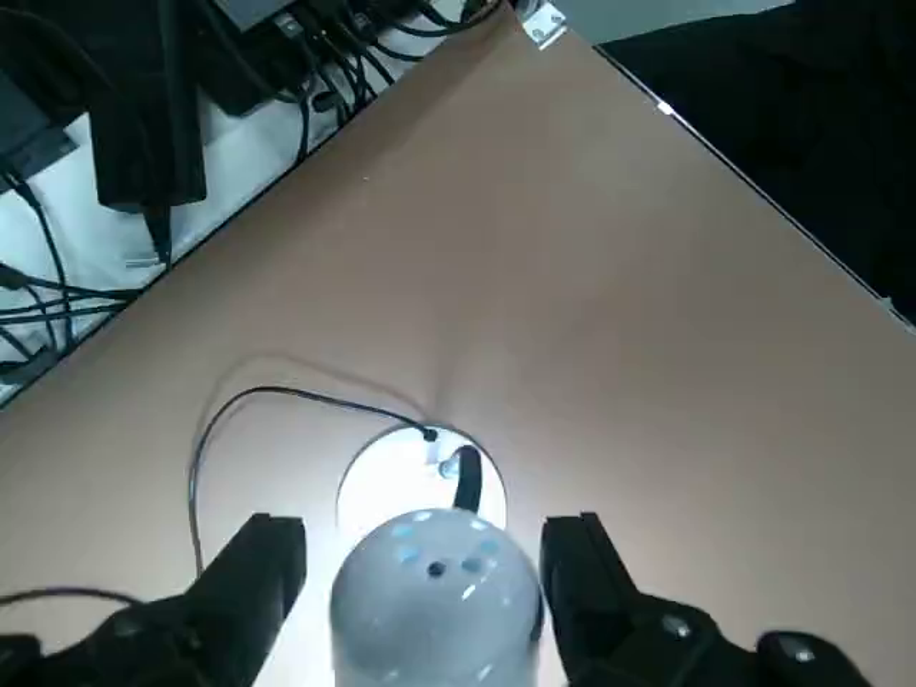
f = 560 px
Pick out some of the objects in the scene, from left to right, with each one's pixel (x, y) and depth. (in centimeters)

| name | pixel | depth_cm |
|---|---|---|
| black cable | [10, 278] | 45.0 |
| black cable | [33, 594] | 41.3 |
| black power adapter | [148, 148] | 45.3 |
| black cable | [245, 66] | 39.5 |
| black cable | [304, 105] | 50.6 |
| black cable | [428, 434] | 47.4 |

